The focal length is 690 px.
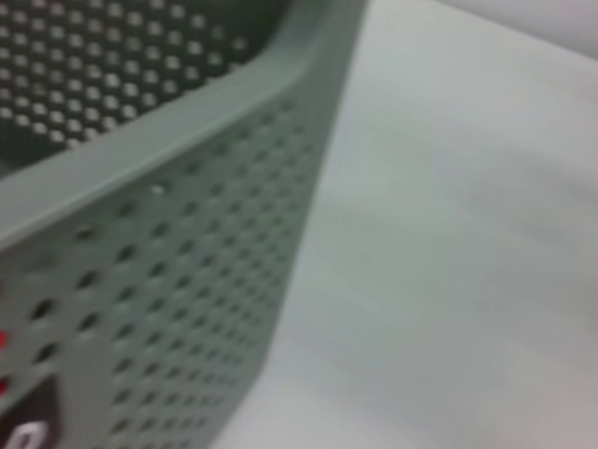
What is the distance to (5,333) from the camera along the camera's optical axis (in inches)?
4.17

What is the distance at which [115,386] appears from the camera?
14.6 centimetres

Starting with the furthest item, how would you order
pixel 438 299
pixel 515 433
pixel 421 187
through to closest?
pixel 421 187
pixel 438 299
pixel 515 433

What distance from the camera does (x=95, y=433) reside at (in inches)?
5.78

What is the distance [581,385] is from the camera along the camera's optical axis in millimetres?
317

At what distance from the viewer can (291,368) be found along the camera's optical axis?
29.0 centimetres

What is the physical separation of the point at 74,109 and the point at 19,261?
231mm

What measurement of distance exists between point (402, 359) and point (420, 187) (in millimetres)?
152

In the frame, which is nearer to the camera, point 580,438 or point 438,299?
point 580,438

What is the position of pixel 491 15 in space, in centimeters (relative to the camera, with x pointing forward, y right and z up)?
(75.5, 20.4, 22.2)

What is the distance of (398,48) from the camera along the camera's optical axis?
62.5 cm

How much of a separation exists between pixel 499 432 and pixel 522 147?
27.4cm

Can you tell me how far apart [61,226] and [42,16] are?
0.738 feet

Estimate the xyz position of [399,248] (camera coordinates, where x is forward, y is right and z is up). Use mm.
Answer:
(375, 54, -13)

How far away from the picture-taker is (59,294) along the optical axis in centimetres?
11.4

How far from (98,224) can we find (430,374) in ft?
0.718

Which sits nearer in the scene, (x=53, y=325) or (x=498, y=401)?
(x=53, y=325)

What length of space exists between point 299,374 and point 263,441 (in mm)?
38

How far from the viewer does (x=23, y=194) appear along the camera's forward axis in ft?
0.303

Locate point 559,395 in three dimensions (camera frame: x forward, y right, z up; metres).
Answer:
(0.309, 0.114, -0.075)

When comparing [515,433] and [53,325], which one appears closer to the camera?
[53,325]

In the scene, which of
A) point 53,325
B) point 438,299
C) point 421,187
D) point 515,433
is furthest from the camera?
point 421,187

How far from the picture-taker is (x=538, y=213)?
1.429 feet
